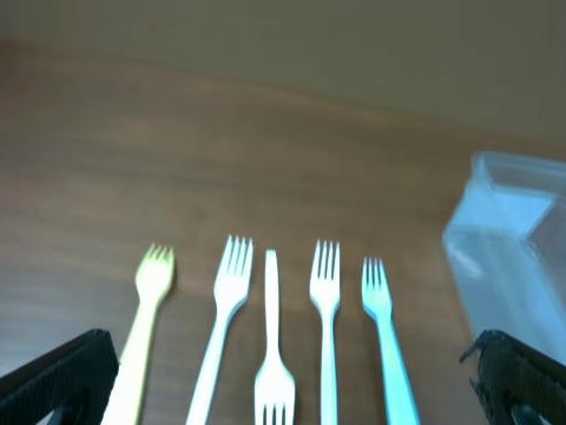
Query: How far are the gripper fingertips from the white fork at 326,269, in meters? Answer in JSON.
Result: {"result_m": 0.259}
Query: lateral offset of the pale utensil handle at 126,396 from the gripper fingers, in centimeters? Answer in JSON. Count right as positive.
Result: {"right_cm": -11.1}
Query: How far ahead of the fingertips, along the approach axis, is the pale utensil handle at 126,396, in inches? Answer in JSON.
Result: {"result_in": 3.8}
